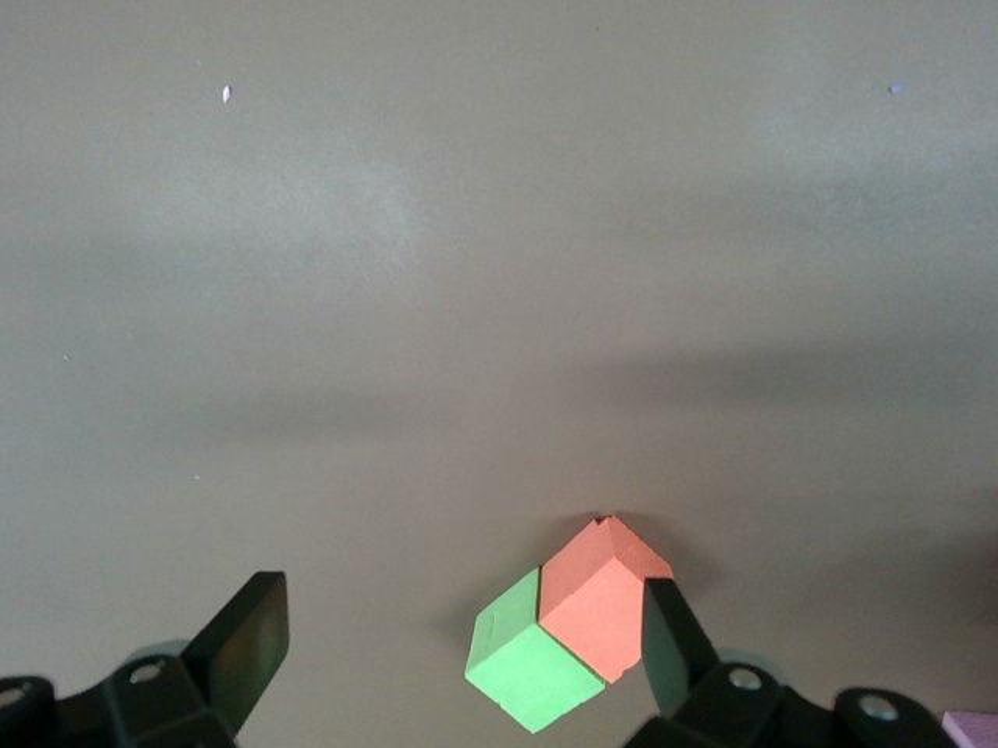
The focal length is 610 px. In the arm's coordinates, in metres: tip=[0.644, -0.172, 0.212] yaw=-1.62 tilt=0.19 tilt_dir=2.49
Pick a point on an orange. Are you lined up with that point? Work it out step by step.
Orange: at (601, 599)
Where the gripper would land: (523, 397)
Offset right in the picture ≈ 0.046 m
Offset up in the picture ≈ -0.103 m
Picture right, in the arm's axes = (cos(yaw), sin(yaw)) = (cos(-1.62), sin(-1.62)) = (-0.049, -0.999)
Picture up, in the arm's axes = (-sin(yaw), cos(yaw)) = (0.999, -0.049)
Move = offset right × picture right + offset up × picture up = 0.046 × (-0.049, -0.999) + (-0.103) × (0.999, -0.049) = (-0.105, -0.041) m
Target = tip + move = (0.644, -0.172) + (-0.105, -0.041) = (0.539, -0.213) m
Length of the move = √((-0.105)² + (-0.041)²) = 0.113 m
Lined up (within 0.02 m)? 0.113 ≥ 0.02, so no
